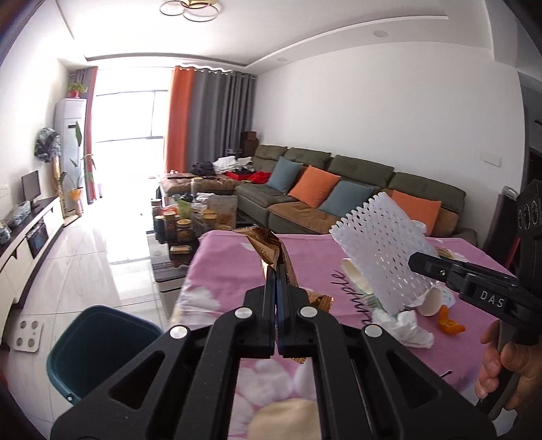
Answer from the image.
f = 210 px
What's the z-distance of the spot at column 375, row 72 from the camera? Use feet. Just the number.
5.5
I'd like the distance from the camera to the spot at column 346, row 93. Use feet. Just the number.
6.8
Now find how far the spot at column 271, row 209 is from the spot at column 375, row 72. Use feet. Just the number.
6.3
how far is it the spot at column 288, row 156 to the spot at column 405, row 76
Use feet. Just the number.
5.8
